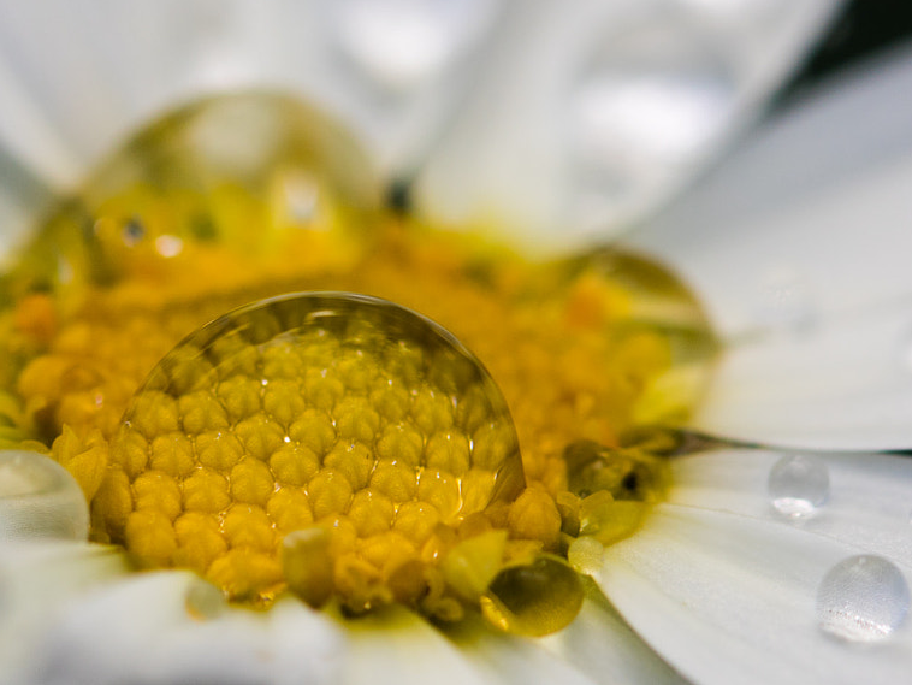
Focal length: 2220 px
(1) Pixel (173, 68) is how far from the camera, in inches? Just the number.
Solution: 1.6
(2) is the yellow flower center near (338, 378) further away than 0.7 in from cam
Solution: Yep
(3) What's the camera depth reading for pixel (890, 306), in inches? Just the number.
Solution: 1.5
